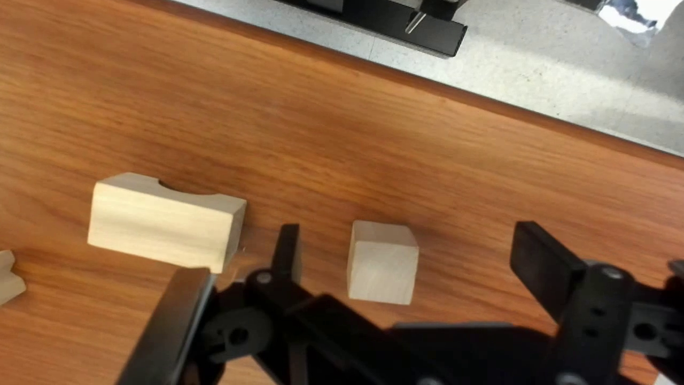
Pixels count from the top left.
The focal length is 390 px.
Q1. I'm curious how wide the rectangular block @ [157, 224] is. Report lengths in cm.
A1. 3.4 centimeters

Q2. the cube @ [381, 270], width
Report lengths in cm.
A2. 3.2 centimeters

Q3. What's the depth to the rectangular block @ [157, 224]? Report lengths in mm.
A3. 182 millimeters

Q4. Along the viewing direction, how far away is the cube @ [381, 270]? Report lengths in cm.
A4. 18.1 centimeters

